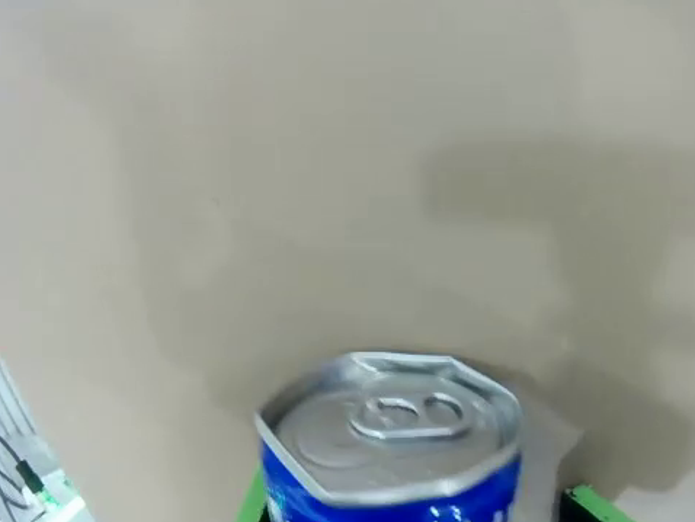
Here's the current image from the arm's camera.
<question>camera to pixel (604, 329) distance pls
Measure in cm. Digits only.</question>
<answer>11.2</answer>
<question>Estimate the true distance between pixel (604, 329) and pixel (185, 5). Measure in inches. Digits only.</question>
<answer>5.2</answer>
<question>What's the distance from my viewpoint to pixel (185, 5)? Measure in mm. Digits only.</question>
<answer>123</answer>
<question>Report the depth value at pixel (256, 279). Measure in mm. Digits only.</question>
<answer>144</answer>
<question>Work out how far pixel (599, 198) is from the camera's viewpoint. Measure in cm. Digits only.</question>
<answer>10.3</answer>
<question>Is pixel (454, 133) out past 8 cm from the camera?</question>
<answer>yes</answer>
